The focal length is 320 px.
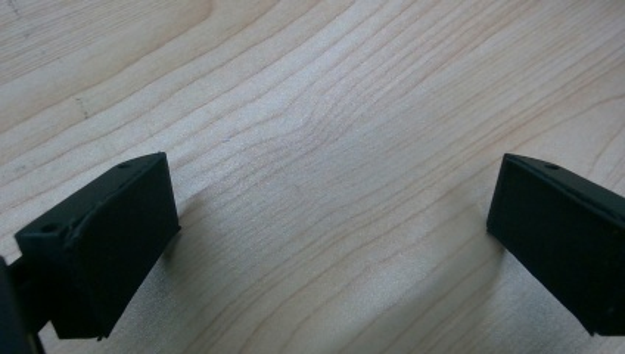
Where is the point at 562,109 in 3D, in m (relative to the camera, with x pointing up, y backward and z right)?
(0.023, -0.111, 0.088)

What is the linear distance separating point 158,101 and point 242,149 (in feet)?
0.12

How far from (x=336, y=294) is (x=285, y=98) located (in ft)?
0.22

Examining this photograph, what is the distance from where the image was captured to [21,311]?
46 millimetres

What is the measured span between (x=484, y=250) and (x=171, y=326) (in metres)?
0.09

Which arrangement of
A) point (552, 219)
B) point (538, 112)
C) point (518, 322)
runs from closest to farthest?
point (552, 219), point (518, 322), point (538, 112)

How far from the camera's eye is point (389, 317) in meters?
0.09

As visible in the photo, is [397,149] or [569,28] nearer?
[397,149]

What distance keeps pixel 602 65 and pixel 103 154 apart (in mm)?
179

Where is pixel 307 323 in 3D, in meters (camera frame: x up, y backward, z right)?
(-0.039, -0.085, -0.001)

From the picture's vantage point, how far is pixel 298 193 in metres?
0.10

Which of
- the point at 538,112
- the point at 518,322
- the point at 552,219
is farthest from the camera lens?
the point at 538,112

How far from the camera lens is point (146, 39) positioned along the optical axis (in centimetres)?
12.0

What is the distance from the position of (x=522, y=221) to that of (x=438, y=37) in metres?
0.08

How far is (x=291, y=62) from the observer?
0.12 m

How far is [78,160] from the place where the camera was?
0.10 meters

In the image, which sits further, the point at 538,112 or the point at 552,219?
the point at 538,112

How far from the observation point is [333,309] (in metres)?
0.09

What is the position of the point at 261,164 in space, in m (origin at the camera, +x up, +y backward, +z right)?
(0.004, -0.102, -0.016)

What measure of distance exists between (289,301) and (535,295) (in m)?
0.07

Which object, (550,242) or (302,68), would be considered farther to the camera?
(302,68)

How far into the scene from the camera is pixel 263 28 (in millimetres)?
122

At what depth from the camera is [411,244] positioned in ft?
0.30
